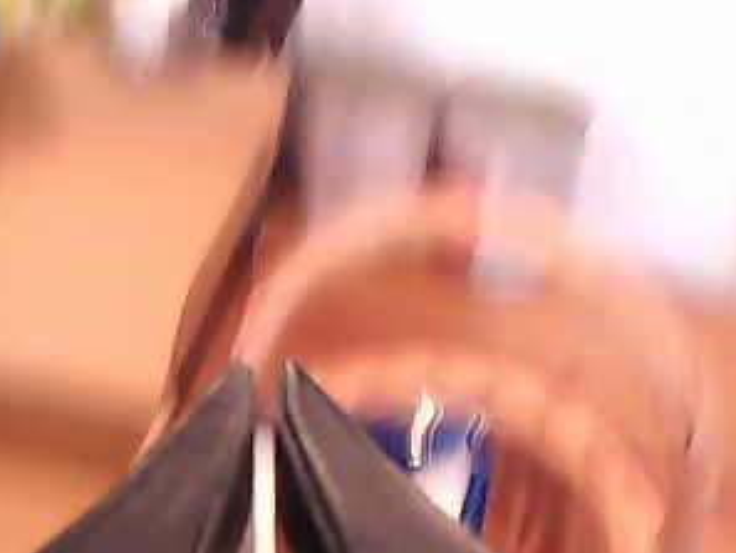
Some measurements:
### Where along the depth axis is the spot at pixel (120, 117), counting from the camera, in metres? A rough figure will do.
Roughly 0.72 metres.

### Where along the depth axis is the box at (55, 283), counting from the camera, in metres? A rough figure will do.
Roughly 0.63 metres.

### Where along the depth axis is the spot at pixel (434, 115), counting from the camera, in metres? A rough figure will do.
Roughly 0.78 metres.

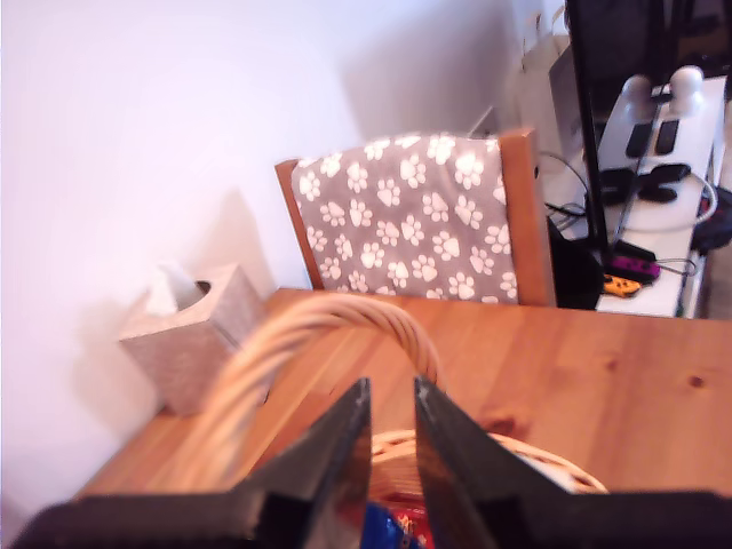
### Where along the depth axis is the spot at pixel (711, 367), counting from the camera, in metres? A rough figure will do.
Roughly 0.40 metres.

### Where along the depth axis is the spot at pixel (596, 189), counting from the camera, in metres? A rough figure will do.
Roughly 0.93 metres.

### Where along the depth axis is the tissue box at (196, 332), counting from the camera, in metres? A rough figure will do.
Roughly 0.50 metres.

